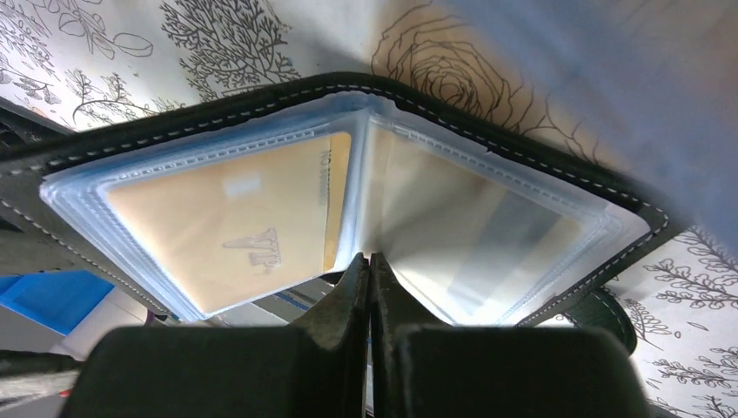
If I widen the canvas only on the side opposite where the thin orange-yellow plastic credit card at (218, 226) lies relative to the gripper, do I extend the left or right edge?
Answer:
Right.
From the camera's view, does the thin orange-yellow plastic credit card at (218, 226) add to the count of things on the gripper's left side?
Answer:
Yes.
